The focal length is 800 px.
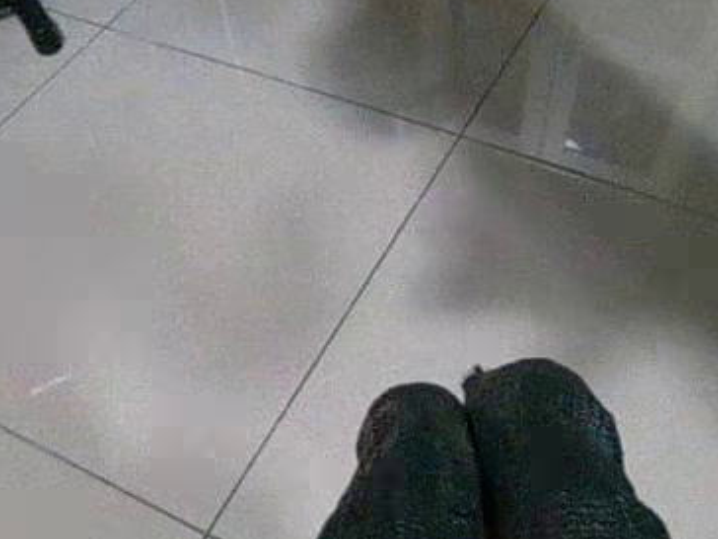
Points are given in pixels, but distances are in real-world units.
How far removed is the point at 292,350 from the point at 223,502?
6.50 inches

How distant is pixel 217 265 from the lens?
0.856 metres

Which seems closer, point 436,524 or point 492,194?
point 436,524

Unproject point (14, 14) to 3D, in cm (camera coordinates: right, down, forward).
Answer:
(-46.8, -34.4, 111.6)

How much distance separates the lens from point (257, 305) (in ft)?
2.707

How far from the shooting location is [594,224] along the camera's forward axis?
85.2cm

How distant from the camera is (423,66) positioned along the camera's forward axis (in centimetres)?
100.1

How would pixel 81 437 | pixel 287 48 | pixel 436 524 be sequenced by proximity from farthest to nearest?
pixel 287 48
pixel 81 437
pixel 436 524

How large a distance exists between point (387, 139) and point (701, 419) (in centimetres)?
46.8

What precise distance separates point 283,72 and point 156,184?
221mm

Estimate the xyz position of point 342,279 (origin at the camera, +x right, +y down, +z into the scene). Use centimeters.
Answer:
(-1.8, 1.1, 83.4)

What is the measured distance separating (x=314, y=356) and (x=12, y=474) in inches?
11.88

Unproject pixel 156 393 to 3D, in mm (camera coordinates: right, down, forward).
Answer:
(-199, 122, 774)

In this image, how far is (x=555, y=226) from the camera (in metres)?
0.855

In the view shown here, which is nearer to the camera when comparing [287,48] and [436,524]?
[436,524]

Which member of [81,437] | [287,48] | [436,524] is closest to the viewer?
[436,524]

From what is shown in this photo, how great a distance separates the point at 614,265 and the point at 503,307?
13.0cm

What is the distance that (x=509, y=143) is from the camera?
0.923 meters

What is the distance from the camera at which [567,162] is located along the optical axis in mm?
900

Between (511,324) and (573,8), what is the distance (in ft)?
1.604

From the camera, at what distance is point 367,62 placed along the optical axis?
39.83 inches

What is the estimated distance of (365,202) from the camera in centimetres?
89.0
